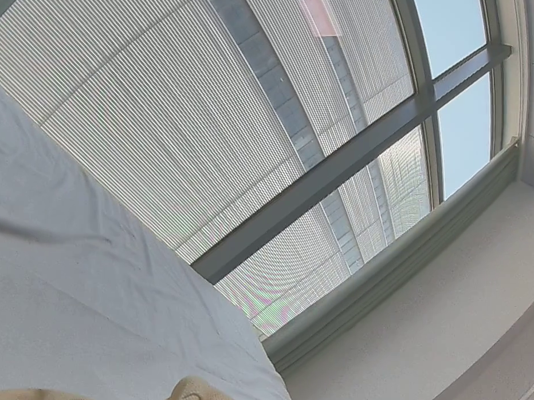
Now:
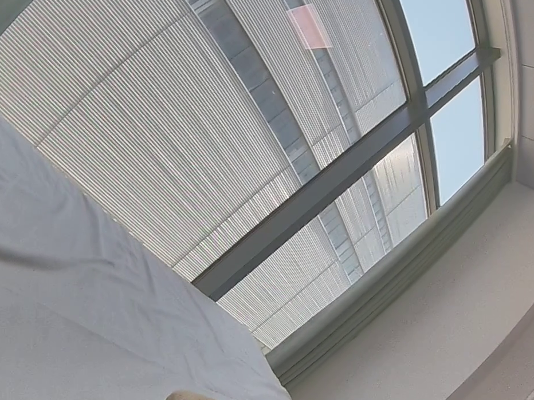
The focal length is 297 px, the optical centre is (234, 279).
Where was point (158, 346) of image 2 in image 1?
[153, 324]
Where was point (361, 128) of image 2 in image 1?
[368, 119]
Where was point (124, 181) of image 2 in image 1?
[126, 162]
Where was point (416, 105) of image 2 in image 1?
[424, 97]
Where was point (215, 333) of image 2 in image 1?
[211, 316]
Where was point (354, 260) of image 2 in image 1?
[356, 251]
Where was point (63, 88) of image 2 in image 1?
[68, 67]
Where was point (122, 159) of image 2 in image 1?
[125, 139]
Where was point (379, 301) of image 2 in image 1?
[378, 294]
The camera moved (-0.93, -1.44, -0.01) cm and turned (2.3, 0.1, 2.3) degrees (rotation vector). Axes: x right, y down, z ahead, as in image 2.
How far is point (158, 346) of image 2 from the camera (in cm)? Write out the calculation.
In image 1: (153, 324)
Lens distortion: small
Corrected for the turn = (153, 324) rotated by (-2.3, -0.1, -2.3) degrees = (154, 340)
Disparity in y = 340 - 346 = -6 px, too small to triangulate
Estimated depth ~ 63.7 cm
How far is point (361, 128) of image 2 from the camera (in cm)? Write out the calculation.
In image 1: (368, 119)
Lens distortion: too large to triangulate
Estimated depth ~ 144.9 cm
